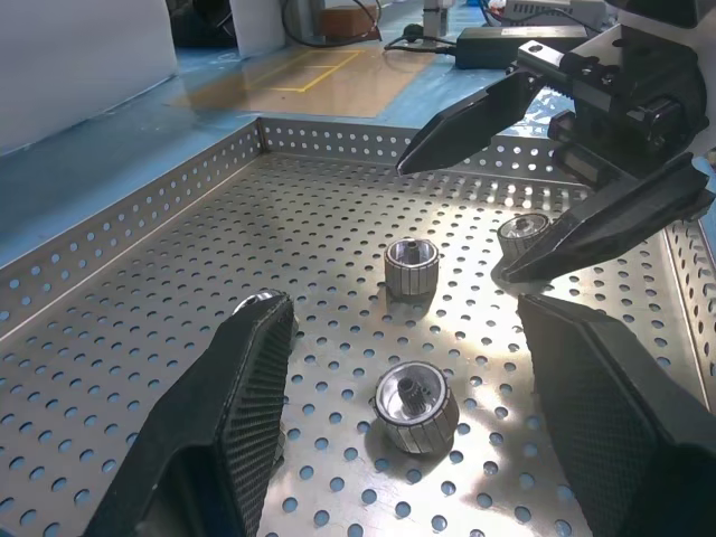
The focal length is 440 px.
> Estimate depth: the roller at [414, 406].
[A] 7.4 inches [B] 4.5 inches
[A]
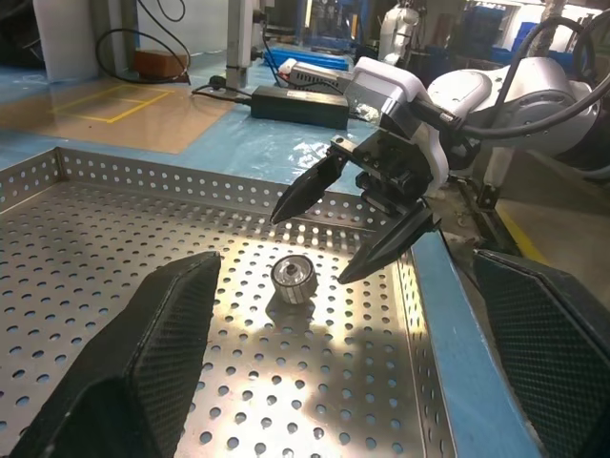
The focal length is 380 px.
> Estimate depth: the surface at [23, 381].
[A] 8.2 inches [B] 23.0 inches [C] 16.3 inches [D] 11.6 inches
[A]
